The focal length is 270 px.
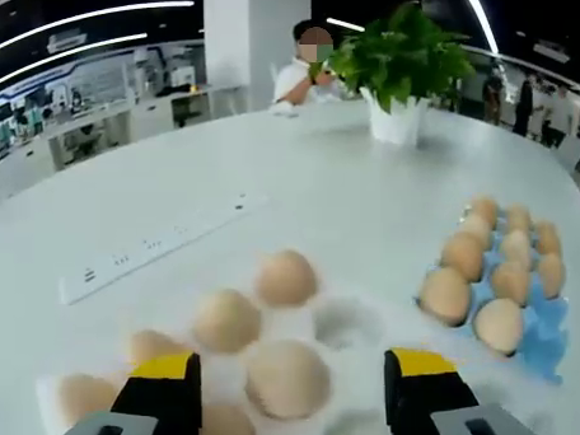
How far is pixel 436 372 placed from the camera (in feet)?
0.261

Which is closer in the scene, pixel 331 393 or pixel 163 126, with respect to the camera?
pixel 331 393

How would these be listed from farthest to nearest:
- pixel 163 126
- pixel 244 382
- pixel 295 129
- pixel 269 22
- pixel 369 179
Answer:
1. pixel 269 22
2. pixel 163 126
3. pixel 295 129
4. pixel 369 179
5. pixel 244 382

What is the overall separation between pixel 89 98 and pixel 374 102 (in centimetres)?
577.9

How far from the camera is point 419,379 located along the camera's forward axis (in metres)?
0.078

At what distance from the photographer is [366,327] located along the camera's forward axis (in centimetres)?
15.1

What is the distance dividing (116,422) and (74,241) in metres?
0.335

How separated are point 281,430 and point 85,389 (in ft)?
0.338

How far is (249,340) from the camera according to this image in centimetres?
14.0

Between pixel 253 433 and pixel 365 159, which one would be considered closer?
pixel 253 433

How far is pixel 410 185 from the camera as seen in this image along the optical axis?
0.404 metres

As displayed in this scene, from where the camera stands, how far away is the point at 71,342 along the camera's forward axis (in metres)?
0.155

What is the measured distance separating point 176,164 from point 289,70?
4.057ft

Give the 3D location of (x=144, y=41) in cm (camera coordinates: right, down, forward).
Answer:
(-301.3, -372.6, 414.6)

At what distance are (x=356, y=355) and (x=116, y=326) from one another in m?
0.189

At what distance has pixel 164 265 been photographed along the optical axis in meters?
0.247

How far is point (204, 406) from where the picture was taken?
0.097 m

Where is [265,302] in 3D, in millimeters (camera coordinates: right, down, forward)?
(-16, 54, 167)

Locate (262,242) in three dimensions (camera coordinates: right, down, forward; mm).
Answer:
(-28, 26, 279)

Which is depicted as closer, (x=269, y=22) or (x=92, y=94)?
(x=269, y=22)

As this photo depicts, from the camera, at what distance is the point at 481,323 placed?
0.133 m

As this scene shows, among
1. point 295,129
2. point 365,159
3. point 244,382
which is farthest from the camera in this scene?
point 295,129

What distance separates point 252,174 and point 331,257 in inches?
9.16
